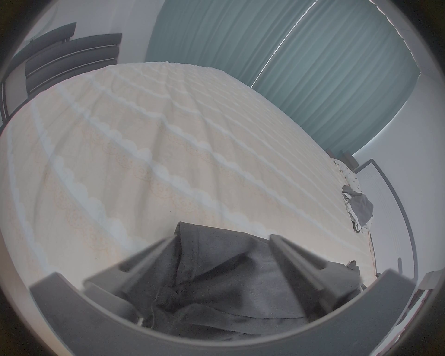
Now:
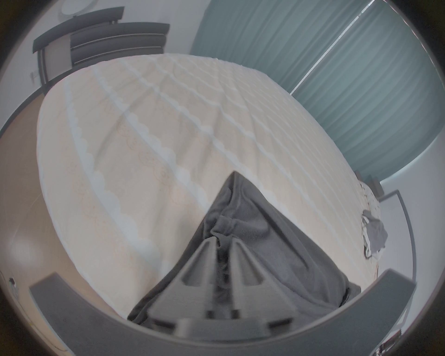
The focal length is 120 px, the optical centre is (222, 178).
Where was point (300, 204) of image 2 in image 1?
[278, 213]
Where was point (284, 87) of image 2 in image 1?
[244, 80]
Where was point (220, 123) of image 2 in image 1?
[162, 140]
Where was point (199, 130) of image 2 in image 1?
[133, 158]
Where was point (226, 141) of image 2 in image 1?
[172, 163]
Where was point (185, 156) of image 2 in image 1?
[116, 202]
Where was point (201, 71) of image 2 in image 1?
[145, 79]
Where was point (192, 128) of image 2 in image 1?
[124, 157]
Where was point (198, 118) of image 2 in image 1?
[133, 140]
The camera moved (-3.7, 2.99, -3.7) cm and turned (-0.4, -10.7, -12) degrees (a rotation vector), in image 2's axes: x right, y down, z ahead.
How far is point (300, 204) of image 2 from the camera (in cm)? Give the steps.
Same point in image 1: (278, 213)
Lens distortion: too large to triangulate
Depth by eye ≈ 20.1 cm
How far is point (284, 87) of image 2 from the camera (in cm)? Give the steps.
Same point in image 1: (244, 80)
Lens distortion: too large to triangulate
Depth by eye ≈ 109.7 cm
